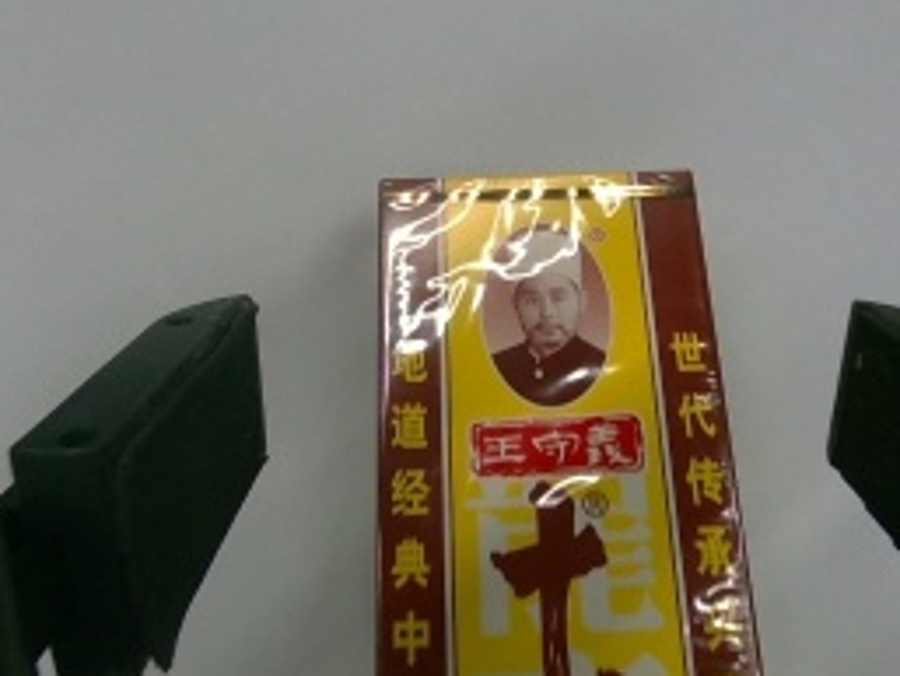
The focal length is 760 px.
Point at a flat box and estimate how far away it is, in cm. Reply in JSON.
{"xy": [544, 471], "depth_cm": 12.4}
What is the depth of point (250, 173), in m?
0.169
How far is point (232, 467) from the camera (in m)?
0.088
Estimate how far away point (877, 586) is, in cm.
14.2
